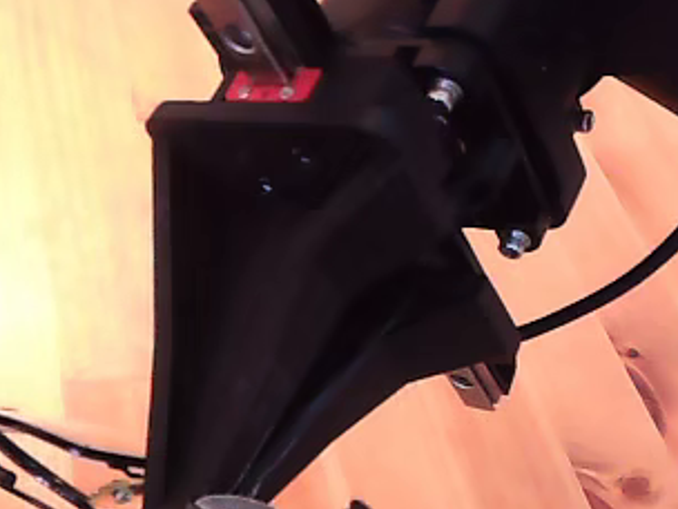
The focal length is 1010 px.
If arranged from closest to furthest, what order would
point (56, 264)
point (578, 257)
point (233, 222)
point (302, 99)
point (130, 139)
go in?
point (302, 99) → point (233, 222) → point (56, 264) → point (130, 139) → point (578, 257)

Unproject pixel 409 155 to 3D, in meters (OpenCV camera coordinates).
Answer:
(0.012, -0.017, 0.176)

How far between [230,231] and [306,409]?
40 mm

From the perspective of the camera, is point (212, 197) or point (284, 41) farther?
point (212, 197)

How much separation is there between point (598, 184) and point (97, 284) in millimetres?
271

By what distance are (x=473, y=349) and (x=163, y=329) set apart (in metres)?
0.065

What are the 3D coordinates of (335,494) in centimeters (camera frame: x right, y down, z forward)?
(-0.1, 8.3, 34.6)

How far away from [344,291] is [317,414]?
0.025 m

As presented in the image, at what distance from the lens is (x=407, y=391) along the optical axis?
0.390 metres

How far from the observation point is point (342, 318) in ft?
0.655

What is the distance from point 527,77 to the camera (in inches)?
8.23

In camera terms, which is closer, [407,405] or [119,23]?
[407,405]

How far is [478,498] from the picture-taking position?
36.6 centimetres

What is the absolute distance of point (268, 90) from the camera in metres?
0.189

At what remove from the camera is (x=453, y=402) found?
39.4 cm

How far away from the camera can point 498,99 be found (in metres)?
0.203

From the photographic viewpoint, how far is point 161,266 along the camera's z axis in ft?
0.647

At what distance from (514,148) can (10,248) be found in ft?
0.753

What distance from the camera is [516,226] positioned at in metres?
0.223

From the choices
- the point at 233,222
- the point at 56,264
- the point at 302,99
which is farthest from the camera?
the point at 56,264

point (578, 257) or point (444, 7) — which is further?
point (578, 257)

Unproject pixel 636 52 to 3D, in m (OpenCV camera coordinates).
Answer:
(0.068, -0.046, 0.243)

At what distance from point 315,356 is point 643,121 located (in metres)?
0.435
